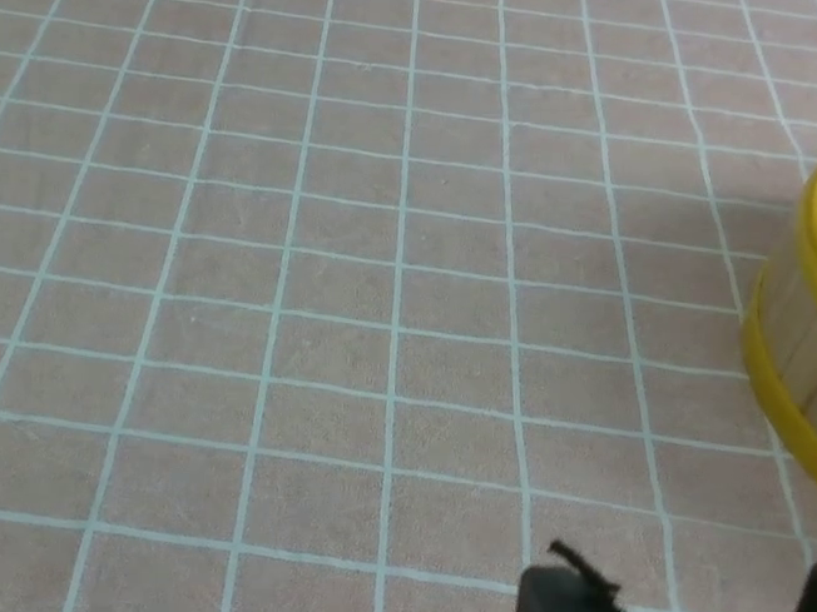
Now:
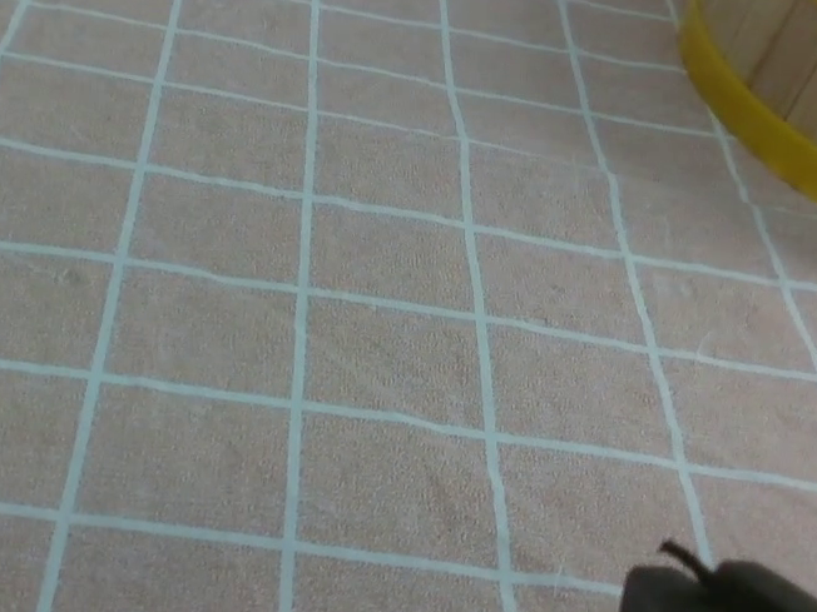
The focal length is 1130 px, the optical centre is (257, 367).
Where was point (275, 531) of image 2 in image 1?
out of view
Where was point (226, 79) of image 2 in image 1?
[312, 428]
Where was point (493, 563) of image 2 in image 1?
out of view
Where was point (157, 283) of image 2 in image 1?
out of view
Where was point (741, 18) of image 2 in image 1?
[792, 348]
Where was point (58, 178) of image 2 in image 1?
[165, 558]
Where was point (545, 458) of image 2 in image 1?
out of view
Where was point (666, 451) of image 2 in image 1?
out of view
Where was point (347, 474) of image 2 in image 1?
out of view
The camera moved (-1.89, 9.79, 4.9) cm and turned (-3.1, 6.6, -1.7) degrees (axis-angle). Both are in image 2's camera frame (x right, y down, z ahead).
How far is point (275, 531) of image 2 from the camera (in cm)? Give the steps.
In image 1: out of view, so can't triangulate
Depth ≈ 25.1 cm
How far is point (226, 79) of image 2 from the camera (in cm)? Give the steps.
In image 1: (312, 428)
Lens distortion: small
Corrected for the turn = (312, 428) rotated by (3.1, -6.6, 1.7) degrees = (181, 366)
Parallax in y = 366 − 79 = 287 px
Pixels from centre = 366 − 367 = -1 px
Depth = (focal length × move down − pixels from centre × move ahead) / parallax = (1130 × 9.79 − (-1) × 4.9) / 287 = (11062.7 − (-4.9)) / 287 = 11067.6 / 287 = 38.6 cm
